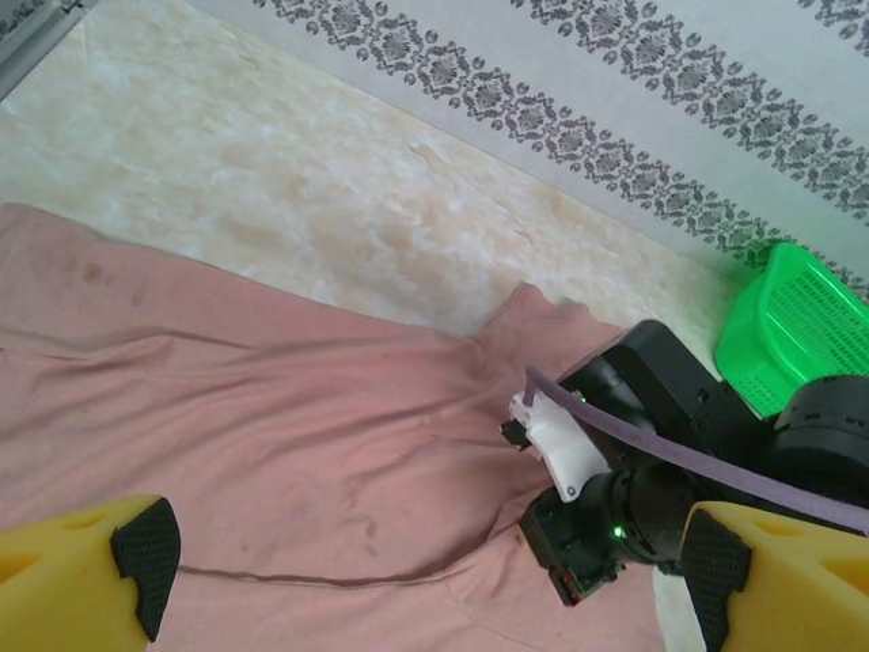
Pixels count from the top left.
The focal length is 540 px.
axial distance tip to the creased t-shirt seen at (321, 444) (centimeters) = 26.1
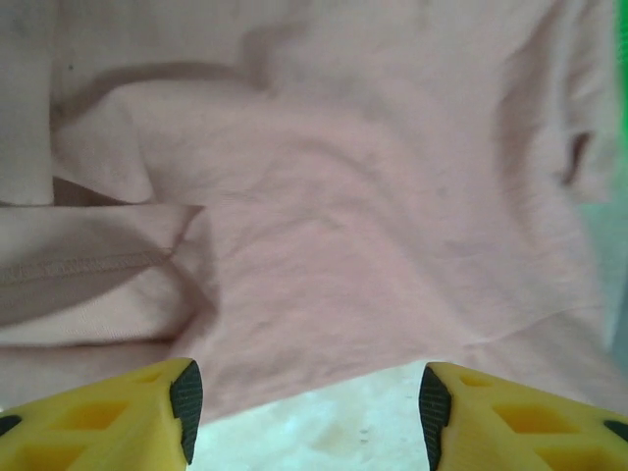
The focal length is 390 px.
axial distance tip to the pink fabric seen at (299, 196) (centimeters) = 13.7
